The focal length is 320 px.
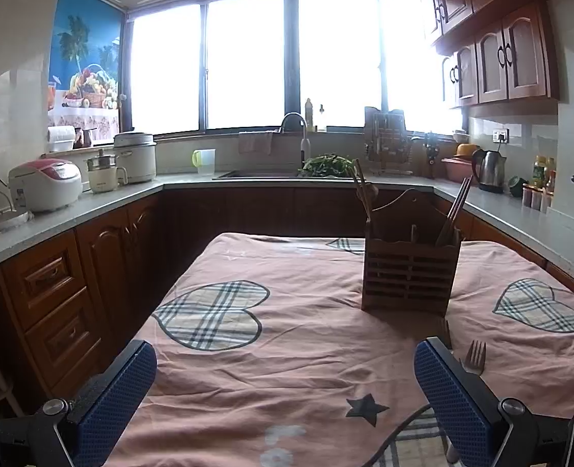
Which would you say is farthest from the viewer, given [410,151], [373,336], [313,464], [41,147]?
[410,151]

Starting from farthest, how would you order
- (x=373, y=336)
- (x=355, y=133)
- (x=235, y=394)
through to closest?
(x=355, y=133) > (x=373, y=336) > (x=235, y=394)

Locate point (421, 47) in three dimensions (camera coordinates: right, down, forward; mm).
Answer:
(969, -1357, 1849)

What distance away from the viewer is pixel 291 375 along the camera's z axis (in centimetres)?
32.5

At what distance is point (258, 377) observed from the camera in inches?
12.68

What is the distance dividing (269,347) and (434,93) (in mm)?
2185

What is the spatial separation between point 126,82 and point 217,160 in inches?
43.35

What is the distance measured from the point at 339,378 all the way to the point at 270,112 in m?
2.130

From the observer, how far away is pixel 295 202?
1562mm

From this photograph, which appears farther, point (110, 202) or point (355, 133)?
point (355, 133)

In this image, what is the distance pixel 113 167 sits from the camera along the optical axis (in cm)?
144.7

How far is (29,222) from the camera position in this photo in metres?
0.871

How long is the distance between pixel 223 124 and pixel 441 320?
2.155 m

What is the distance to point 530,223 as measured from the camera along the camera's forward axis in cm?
80.8

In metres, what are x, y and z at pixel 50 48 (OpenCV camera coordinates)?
(-1.295, -1.051, 1.144)

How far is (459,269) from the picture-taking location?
0.604 meters

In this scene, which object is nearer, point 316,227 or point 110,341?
point 110,341

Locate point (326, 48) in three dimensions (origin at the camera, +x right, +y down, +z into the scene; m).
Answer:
(0.287, -1.349, 2.006)

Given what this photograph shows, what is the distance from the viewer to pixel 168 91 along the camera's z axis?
217.1 centimetres

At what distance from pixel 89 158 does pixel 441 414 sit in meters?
1.899

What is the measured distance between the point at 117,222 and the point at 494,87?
1852 mm

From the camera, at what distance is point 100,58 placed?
1.758m

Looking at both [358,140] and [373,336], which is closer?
[373,336]
